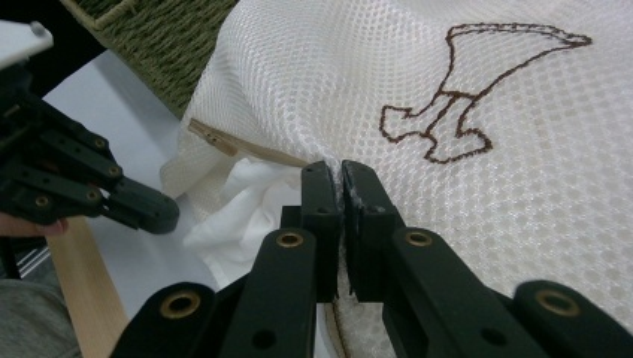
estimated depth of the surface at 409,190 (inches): 5.8
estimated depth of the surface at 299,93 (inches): 6.4
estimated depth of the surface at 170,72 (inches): 11.9
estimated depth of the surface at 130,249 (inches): 11.0
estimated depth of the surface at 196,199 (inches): 10.6
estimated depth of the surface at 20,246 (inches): 41.9
